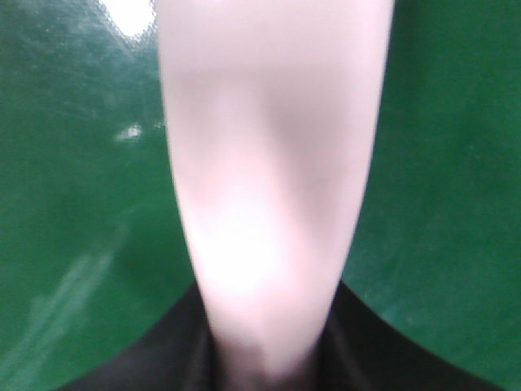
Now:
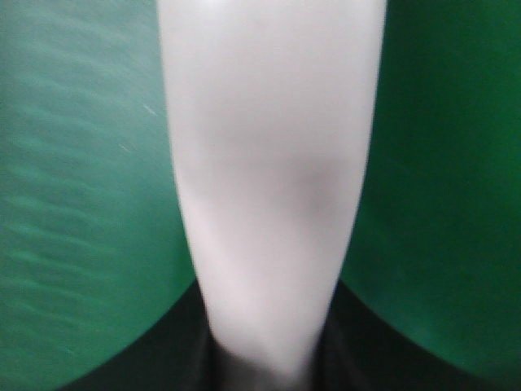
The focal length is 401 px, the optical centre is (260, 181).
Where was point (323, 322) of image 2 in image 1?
moved
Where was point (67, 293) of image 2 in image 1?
out of view
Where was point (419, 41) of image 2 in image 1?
out of view
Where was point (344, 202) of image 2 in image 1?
moved
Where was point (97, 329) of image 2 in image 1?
out of view
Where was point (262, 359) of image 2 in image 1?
moved
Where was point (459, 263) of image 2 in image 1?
[392, 292]
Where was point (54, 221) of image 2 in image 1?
out of view
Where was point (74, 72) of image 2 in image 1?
out of view
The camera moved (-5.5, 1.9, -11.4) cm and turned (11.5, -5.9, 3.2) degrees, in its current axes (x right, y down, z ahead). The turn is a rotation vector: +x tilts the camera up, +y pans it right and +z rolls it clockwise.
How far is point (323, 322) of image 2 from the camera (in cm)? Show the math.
Match in image 1: it moved, so can't triangulate
Estimated depth ≈ 8.4 cm
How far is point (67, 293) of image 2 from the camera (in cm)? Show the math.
Match in image 1: out of view, so can't triangulate
Estimated depth ≈ 27.4 cm
